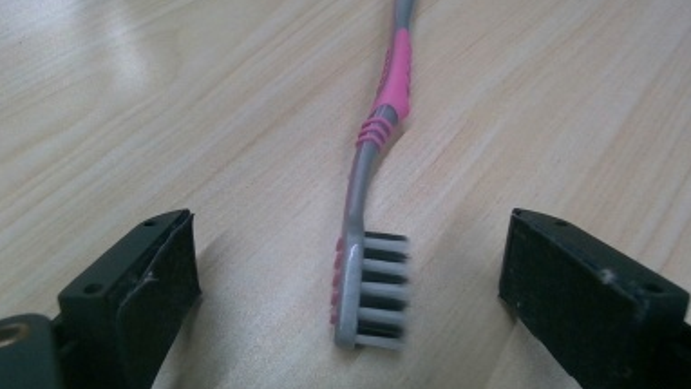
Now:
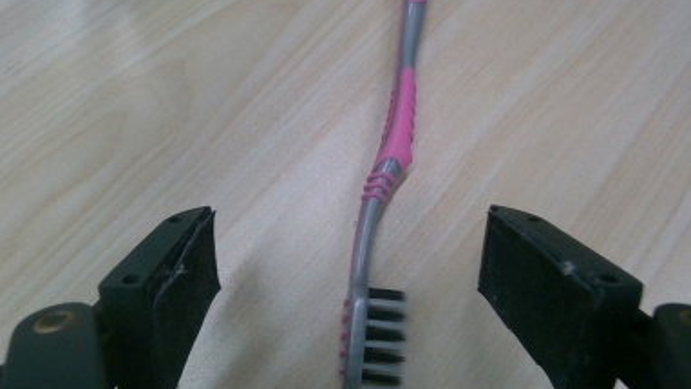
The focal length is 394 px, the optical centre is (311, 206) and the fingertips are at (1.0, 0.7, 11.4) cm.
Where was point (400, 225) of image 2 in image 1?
[400, 175]
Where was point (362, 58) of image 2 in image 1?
[356, 31]
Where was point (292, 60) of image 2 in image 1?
[285, 32]
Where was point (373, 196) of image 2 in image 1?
[369, 139]
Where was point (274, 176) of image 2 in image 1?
[263, 131]
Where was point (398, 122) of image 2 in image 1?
[394, 73]
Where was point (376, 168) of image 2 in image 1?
[371, 115]
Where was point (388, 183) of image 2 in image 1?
[384, 130]
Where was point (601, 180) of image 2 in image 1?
[609, 139]
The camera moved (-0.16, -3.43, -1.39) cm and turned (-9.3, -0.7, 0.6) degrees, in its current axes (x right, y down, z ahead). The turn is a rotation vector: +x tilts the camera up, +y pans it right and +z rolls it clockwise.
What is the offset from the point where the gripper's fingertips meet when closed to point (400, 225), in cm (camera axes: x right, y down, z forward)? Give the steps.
In image 1: (400, 175)
Lens distortion: small
Without the rotation = (400, 175) rotated by (9.3, 0.7, -0.6) degrees = (407, 108)
Disparity in y = 108 − 225 = -117 px
Pixels from centre = 108 − 206 = -98 px
Depth = (focal length × move down − pixels from centre × move ahead) / disparity = (394 × (-3.43) − (-98) × (-1.39)) / (-117) = (-1351.42 − 136.22) / (-117) = -1487.64 / (-117) = 12.7 cm
Right of the camera = (x − centre x) × depth / focal length = (400 − 311) × 12.7 / 394 = 2.9 cm
Down from the camera = (y − centre y) × depth / focal length = (225 − 206) × 12.7 / 394 = 0.6 cm
From the fingertips = (right, down, depth) − fingertips = (2.9, 0.6, 12.7) − (1.0, 0.7, 11.4) = (1.9, -0.1, 1.3) cm
Would closing now pinch that exact spot? maybe
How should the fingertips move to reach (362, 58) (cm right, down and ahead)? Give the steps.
In image 1: (356, 31)
Lens distortion: small
Without the rotation = (356, 31) rotated by (9.3, 0.7, -0.6) degrees = (363, -53)
Disparity in y = -53 − 58 = -111 px
Pixels from centre = -53 − 206 = -259 px
Depth = (focal length × move down − pixels from centre × move ahead) / disparity = (394 × (-3.43) − (-259) × (-1.39)) / (-111) = (-1351.42 − 360.01) / (-111) = -1711.43 / (-111) = 15.4 cm
Right of the camera = (x − centre x) × depth / focal length = (362 − 311) × 15.4 / 394 = 2.0 cm
Down from the camera = (y − centre y) × depth / focal length = (58 − 206) × 15.4 / 394 = -5.8 cm
From the fingertips = (right, down, depth) − fingertips = (2.0, -5.8, 15.4) − (1.0, 0.7, 11.4) = (1.0, -6.5, 4.0) cm
Would closing now pinch that exact spot? no
